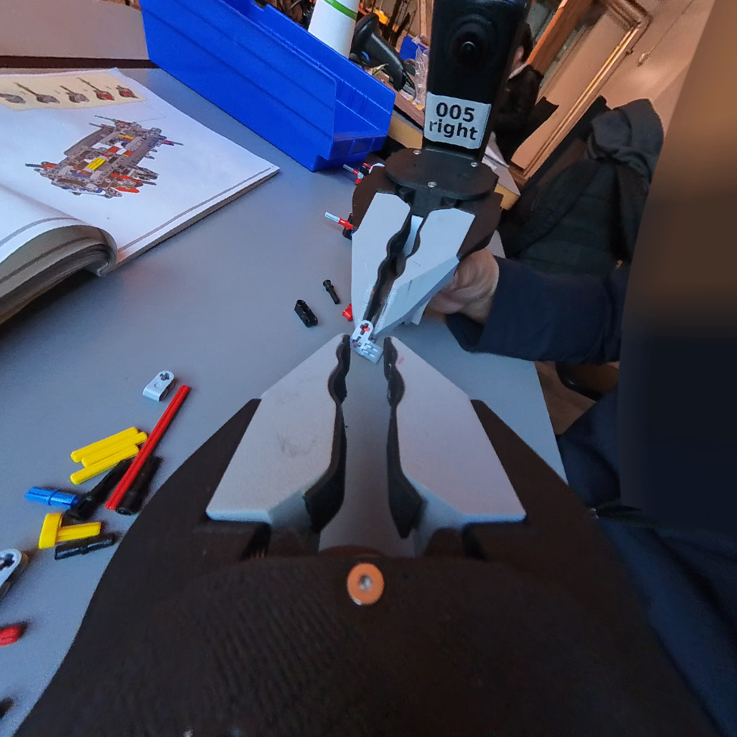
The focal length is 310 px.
**Question:** The point at [202, 165] — depth?
**Answer:** 305 mm

**Question:** Taking 300 mm as the threshold, is the blue pin at pixel [51, 497] beyond it from the camera? True or false?
**Answer:** false

**Question:** Which sits closer to the camera, the black pin at pixel [331, 291] or the point at [294, 132], in this frame?
**Answer:** the black pin at pixel [331, 291]

**Question:** From where this photo was taken, how far away is the open instruction booklet at pixel [119, 159]?
**Answer:** 254 mm

